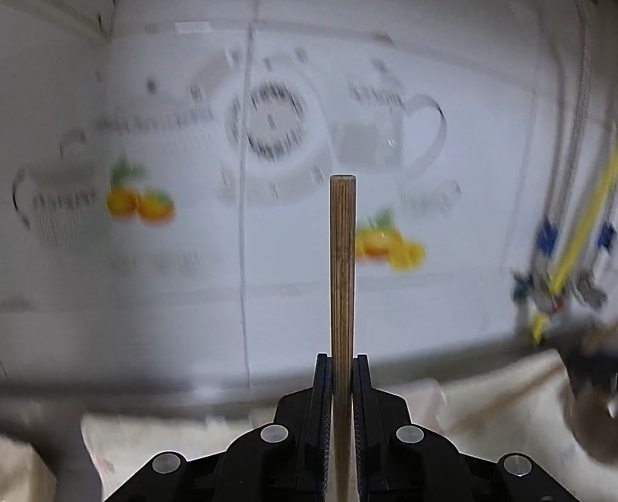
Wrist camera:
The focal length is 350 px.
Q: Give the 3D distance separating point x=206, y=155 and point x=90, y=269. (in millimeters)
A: 156
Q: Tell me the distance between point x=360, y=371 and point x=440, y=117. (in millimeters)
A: 297
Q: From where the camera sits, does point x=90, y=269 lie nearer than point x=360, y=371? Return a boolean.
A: False
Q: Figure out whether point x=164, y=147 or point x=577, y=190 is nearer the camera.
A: point x=164, y=147
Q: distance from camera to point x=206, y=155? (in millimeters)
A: 283
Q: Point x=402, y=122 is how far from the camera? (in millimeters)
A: 312
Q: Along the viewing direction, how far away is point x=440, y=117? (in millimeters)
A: 318
